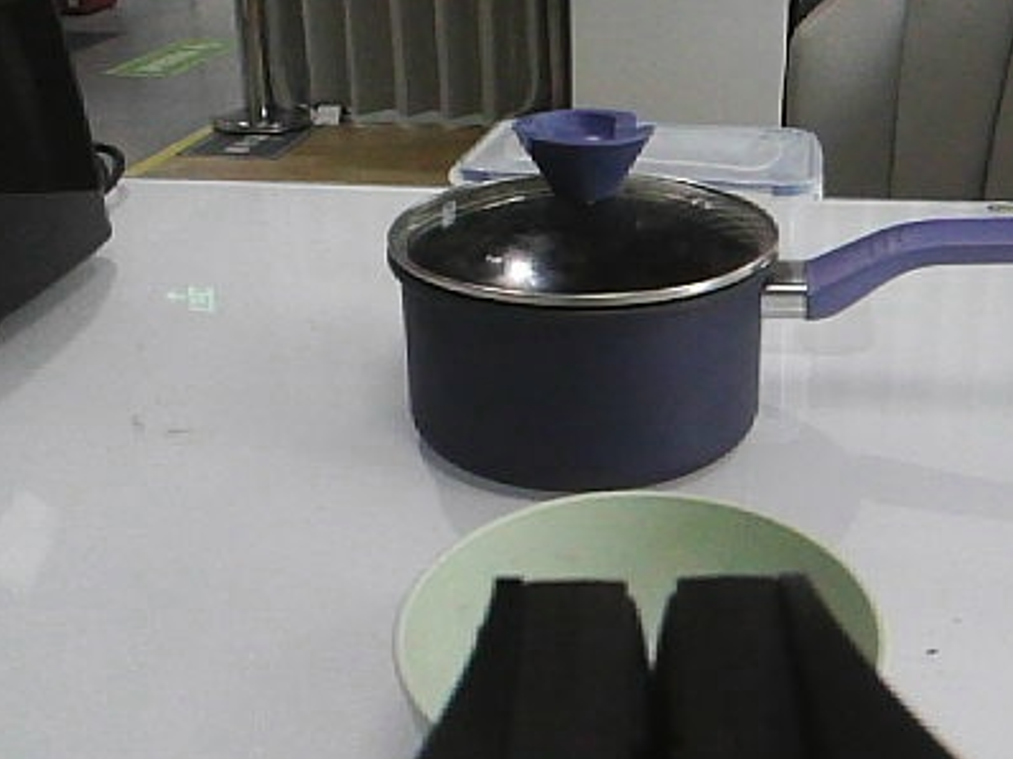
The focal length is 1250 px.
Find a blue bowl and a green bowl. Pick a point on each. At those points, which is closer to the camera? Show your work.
Blue bowl: at (581, 148), depth ≈ 52.9 cm
Green bowl: at (645, 541), depth ≈ 41.6 cm
Comparison: 41.6 < 52.9
Answer: green bowl
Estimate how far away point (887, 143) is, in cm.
162.4
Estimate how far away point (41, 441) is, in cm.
56.7
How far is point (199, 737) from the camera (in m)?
0.392
